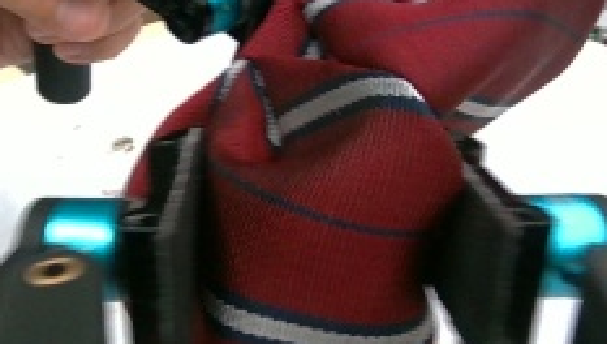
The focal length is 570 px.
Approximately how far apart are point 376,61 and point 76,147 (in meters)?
0.35

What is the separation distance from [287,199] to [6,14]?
0.574 ft

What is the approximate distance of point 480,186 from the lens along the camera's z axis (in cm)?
8.4

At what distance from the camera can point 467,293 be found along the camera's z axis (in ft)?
0.27

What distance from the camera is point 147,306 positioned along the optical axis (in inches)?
2.68

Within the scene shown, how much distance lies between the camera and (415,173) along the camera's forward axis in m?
0.09

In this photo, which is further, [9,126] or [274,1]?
[9,126]

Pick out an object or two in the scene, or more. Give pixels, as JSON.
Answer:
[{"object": "tie", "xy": [324, 230]}]

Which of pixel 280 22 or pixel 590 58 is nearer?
pixel 280 22

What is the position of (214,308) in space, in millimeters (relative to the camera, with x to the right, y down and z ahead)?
(-16, 24, 99)

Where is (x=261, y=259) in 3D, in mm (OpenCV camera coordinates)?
(-7, 15, 96)

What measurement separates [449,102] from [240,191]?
0.129ft

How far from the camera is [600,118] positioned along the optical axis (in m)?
0.39

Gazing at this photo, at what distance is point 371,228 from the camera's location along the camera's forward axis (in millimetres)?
94

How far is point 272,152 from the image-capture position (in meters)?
0.10

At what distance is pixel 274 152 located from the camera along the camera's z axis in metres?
0.10

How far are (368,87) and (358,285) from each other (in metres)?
0.03

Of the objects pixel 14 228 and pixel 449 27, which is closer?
pixel 449 27
